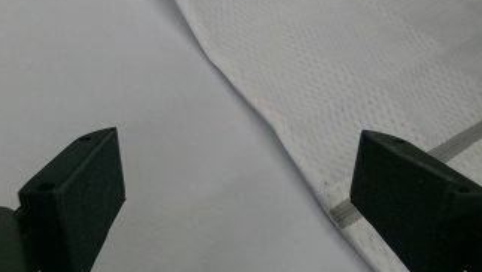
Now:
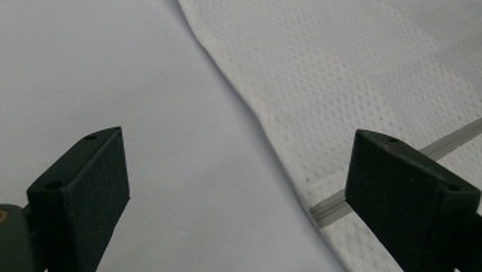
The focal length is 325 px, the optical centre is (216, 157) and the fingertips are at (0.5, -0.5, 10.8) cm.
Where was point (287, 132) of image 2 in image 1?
[302, 140]
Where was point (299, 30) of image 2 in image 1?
[305, 44]
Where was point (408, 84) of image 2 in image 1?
[416, 86]
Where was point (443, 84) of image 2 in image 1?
[452, 84]
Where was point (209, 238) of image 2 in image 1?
[234, 244]
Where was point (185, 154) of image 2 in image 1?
[206, 167]
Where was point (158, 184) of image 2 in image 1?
[182, 196]
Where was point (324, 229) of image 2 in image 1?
[346, 229]
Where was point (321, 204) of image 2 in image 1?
[341, 205]
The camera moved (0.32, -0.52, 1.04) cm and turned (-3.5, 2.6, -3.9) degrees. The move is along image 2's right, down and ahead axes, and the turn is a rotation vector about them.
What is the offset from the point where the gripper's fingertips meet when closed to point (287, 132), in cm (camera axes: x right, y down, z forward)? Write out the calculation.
Same point in image 1: (302, 140)
Lens distortion: small
Without the rotation = (302, 140) rotated by (3.5, -2.6, 3.9) degrees = (288, 126)
Parallax in y = 126 - 132 = -6 px, too small to triangulate
Depth by eye ≈ 20.1 cm
Right of the camera = (x - centre x) × depth / focal length = (287 - 216) × 20.1 / 325 = 4.4 cm
Down from the camera = (y - centre y) × depth / focal length = (132 - 157) × 20.1 / 325 = -1.5 cm
From the fingertips = (right, down, depth) - fingertips = (4.4, -1.5, 20.1) - (0.5, -0.5, 10.8) = (3.9, -1.0, 9.3) cm
Would closing now pinch that exact spot? no
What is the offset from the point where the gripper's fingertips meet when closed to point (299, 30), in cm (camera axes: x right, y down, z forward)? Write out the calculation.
Same point in image 1: (305, 44)
Lens distortion: small
Without the rotation = (305, 44) rotated by (3.5, -2.6, 3.9) degrees = (299, 29)
Parallax in y = 29 - 30 = -1 px, too small to triangulate
Depth by eye ≈ 25.4 cm
Right of the camera = (x - centre x) × depth / focal length = (299 - 216) × 25.4 / 325 = 6.5 cm
Down from the camera = (y - centre y) × depth / focal length = (30 - 157) × 25.4 / 325 = -9.9 cm
From the fingertips = (right, down, depth) - fingertips = (6.5, -9.9, 25.4) - (0.5, -0.5, 10.8) = (6.0, -9.4, 14.6) cm
Would closing now pinch that exact spot? no
